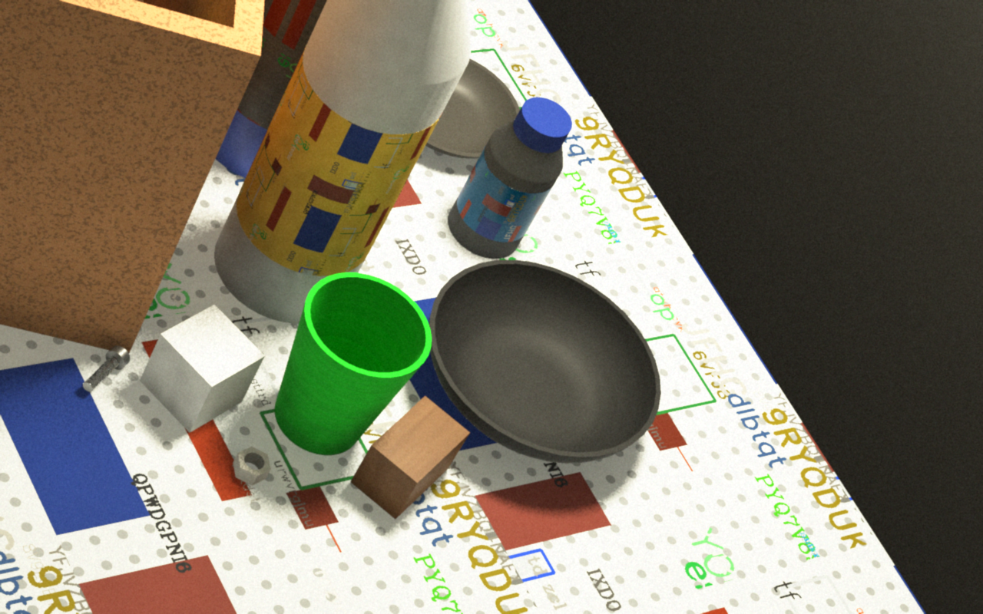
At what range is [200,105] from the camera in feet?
3.870

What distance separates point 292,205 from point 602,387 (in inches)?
8.52

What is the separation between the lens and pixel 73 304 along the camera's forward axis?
4.196ft

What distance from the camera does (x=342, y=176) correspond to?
1.283 metres

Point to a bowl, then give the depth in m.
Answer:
(543, 361), 1.412 m

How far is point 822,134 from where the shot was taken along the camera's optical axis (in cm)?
178.4

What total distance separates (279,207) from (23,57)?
7.71 inches

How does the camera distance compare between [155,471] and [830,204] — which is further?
[830,204]

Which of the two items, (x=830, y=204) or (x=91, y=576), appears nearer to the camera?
(x=91, y=576)

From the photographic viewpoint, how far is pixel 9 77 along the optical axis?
1.165 metres

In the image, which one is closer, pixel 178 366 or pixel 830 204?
pixel 178 366

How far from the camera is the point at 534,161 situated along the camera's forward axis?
55.32 inches

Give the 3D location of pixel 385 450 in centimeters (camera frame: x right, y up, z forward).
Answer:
(-5.4, -7.2, 128.9)

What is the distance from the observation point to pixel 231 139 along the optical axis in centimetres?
140.9

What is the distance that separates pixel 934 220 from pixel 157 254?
646 millimetres

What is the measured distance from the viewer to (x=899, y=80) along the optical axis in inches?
67.50

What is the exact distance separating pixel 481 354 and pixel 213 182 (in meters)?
0.176

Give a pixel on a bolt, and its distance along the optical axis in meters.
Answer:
[112,362], 1.290 meters

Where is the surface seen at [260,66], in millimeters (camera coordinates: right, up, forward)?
(-124, 129, 1371)
